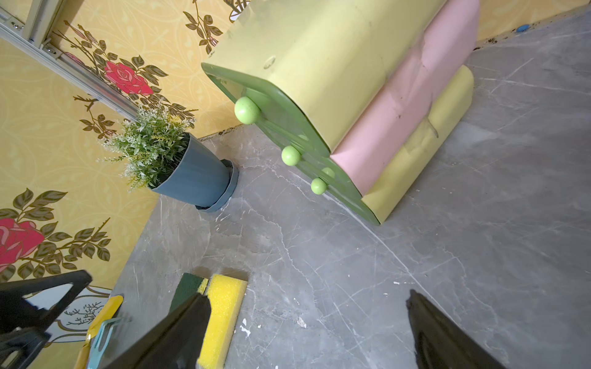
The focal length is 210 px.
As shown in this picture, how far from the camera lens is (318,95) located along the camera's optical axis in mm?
132

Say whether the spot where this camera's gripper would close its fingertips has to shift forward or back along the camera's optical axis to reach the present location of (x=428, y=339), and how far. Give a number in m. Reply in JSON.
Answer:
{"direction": "back", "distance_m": 0.020}

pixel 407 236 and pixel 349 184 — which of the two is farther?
pixel 407 236

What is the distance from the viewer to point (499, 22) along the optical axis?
0.32 metres

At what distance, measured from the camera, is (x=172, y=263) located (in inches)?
19.11

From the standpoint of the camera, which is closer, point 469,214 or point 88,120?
point 469,214

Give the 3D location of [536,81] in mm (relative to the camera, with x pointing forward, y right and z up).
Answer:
(260, 296, 123)

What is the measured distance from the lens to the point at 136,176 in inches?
16.11

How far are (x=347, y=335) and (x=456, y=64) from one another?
0.979 feet

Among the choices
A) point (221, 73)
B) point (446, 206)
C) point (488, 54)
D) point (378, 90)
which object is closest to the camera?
point (378, 90)

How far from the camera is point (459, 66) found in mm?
216

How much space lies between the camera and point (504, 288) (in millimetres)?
195

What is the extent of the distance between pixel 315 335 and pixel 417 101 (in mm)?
273

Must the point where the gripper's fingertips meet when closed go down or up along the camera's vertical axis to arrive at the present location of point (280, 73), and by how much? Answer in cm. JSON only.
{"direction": "up", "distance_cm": 11.3}

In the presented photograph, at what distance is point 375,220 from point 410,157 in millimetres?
79

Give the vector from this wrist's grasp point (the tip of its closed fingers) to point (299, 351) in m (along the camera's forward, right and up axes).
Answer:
(0.167, -0.003, -0.145)

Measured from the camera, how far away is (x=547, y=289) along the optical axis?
18.1 cm

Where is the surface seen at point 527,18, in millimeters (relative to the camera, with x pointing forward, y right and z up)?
(311, 339, 236)

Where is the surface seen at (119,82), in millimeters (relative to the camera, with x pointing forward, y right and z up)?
(598, -528, 277)

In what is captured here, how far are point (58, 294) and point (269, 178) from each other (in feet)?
1.05

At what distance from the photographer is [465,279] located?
8.35 inches

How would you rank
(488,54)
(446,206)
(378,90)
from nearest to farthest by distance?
(378,90) → (446,206) → (488,54)

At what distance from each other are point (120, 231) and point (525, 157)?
3.008ft

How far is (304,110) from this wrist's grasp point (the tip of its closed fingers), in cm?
10.0

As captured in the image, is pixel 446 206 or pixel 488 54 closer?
pixel 446 206

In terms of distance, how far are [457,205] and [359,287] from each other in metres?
0.15

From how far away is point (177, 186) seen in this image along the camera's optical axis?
407mm
